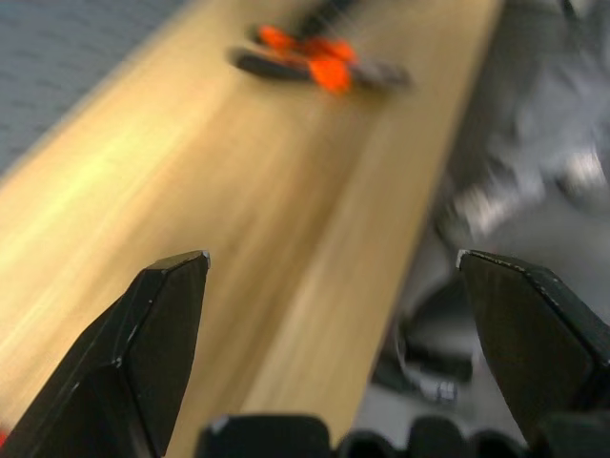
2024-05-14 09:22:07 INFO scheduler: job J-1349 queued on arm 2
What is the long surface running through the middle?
A wooden board or tabletop
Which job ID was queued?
The queued job was J-1349.
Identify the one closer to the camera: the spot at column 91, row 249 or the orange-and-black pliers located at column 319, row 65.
The spot at column 91, row 249.
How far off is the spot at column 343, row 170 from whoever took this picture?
Approx. 27.3 centimeters.
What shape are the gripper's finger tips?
Tapered, wedge-like
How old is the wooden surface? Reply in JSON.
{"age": null, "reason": "can't tell from the photo"}
